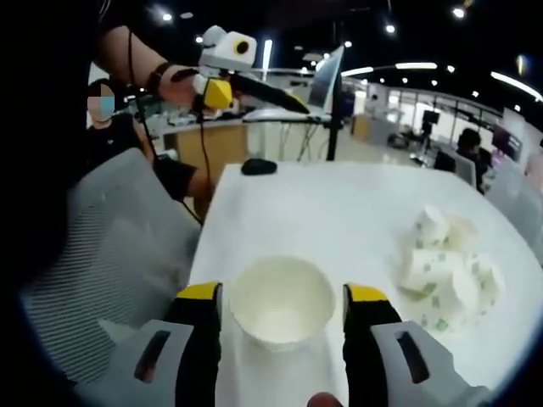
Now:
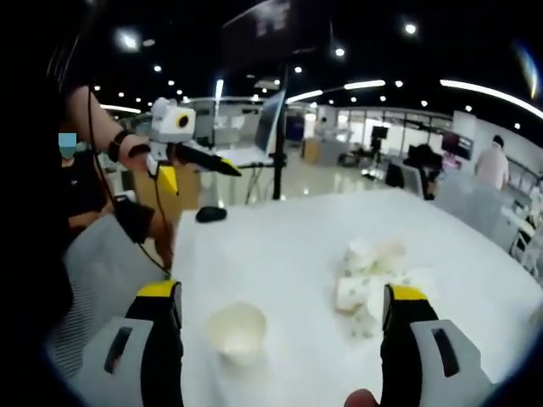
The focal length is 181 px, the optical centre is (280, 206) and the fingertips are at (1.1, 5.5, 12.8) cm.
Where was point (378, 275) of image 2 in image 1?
[452, 253]
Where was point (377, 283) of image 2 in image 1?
[456, 261]
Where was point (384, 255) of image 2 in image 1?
[456, 231]
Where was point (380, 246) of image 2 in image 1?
[451, 220]
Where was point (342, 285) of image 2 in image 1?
[415, 257]
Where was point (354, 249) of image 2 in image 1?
[430, 215]
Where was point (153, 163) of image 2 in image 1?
[201, 80]
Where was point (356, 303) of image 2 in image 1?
[428, 283]
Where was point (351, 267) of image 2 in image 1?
[425, 237]
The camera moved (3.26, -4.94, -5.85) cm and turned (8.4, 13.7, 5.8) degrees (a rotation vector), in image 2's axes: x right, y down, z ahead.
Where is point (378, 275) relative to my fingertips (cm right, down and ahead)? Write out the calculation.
In image 1: (452, 253)
Lens distortion: too large to triangulate
Depth by eye ≈ 25.3 cm
Right of the camera ≈ 16.4 cm
Down from the camera ≈ 11.6 cm
From the fingertips = (right, down, depth) - fingertips = (16.4, 11.6, 25.3) - (1.1, 5.5, 12.8) = (15.3, 6.1, 12.5) cm
Between the fingers? no
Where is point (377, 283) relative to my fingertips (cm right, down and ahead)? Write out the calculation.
In image 1: (456, 261)
Lens distortion: too large to triangulate
Depth by eye ≈ 23.2 cm
Right of the camera ≈ 15.1 cm
Down from the camera ≈ 12.0 cm
From the fingertips = (right, down, depth) - fingertips = (15.1, 12.0, 23.2) - (1.1, 5.5, 12.8) = (14.0, 6.5, 10.4) cm
Between the fingers? no
